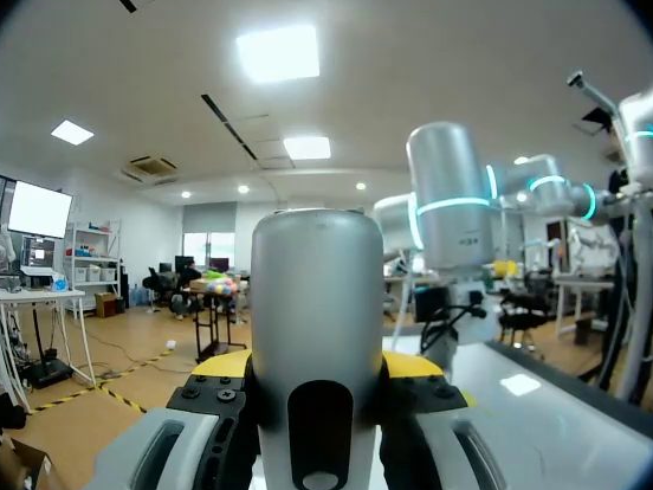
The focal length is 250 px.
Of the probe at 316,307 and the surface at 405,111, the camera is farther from the surface at 405,111.
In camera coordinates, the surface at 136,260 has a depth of 410 centimeters.
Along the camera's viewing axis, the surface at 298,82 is 196 centimeters out.
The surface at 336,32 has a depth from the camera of 137 centimeters.
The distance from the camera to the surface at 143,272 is 427 centimeters.
